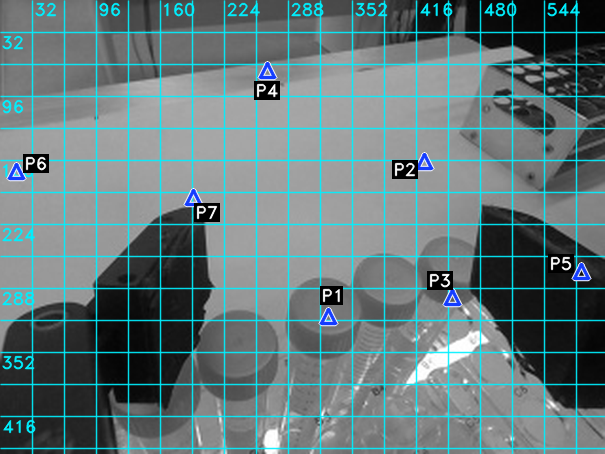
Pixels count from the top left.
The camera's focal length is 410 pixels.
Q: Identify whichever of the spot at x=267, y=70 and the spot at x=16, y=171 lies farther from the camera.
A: spot at x=267, y=70
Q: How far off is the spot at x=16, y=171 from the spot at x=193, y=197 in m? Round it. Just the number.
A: 0.14
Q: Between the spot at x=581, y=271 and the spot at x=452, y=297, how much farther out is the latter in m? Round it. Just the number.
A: 0.06
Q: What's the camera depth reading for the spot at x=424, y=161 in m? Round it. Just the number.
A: 0.38
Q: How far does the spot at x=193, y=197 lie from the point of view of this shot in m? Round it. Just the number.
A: 0.31
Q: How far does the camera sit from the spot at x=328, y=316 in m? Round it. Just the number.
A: 0.11
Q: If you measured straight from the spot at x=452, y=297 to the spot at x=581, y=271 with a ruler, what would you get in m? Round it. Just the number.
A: 0.06
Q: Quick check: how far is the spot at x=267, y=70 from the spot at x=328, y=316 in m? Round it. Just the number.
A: 0.48
